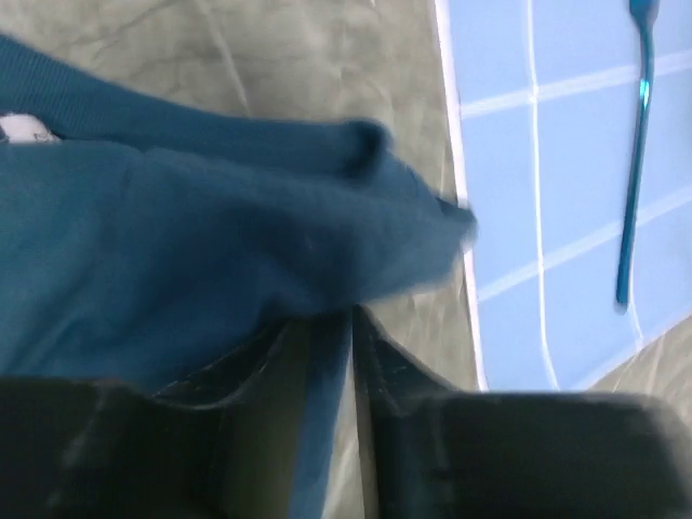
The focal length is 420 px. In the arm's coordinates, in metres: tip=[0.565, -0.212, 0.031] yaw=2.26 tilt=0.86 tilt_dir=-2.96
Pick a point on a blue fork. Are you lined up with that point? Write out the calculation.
Blue fork: pixel (644, 22)
Where the gripper would land if lowered straight down: (327, 312)
Gap right in the picture ≈ 0.179 m
Gap up in the picture ≈ 0.130 m
Picture right, in the arm's axes = (cos(yaw), sin(yaw)) = (cos(2.26), sin(2.26)) = (-0.636, 0.772)
Picture up, in the arm's axes = (-sin(yaw), cos(yaw)) = (-0.772, -0.636)
Move = gap right × picture right + gap up × picture up = 0.179 × (-0.636, 0.772) + 0.130 × (-0.772, -0.636) = (-0.214, 0.056) m
Target = tip + move = (0.565, -0.212) + (-0.214, 0.056) = (0.351, -0.156) m
Distance to move = √((-0.214)² + 0.056²) = 0.221 m
Lined up (within 0.02 m)? 0.221 ≥ 0.02, so no
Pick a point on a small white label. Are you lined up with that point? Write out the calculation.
Small white label: pixel (23, 129)
Where the gripper would land if lowered straight down: (327, 312)
Gap right in the picture ≈ -0.083 m
Gap up in the picture ≈ 0.057 m
Picture right, in the arm's axes = (cos(yaw), sin(yaw)) = (cos(2.26), sin(2.26)) = (-0.636, 0.772)
Picture up, in the arm's axes = (-sin(yaw), cos(yaw)) = (-0.772, -0.636)
Move = gap right × picture right + gap up × picture up = -0.083 × (-0.636, 0.772) + 0.057 × (-0.772, -0.636) = (0.009, -0.100) m
Target = tip + move = (0.565, -0.212) + (0.009, -0.100) = (0.574, -0.312) m
Distance to move = √(0.009² + (-0.100)²) = 0.100 m
Lined up (within 0.02 m)? 0.100 ≥ 0.02, so no
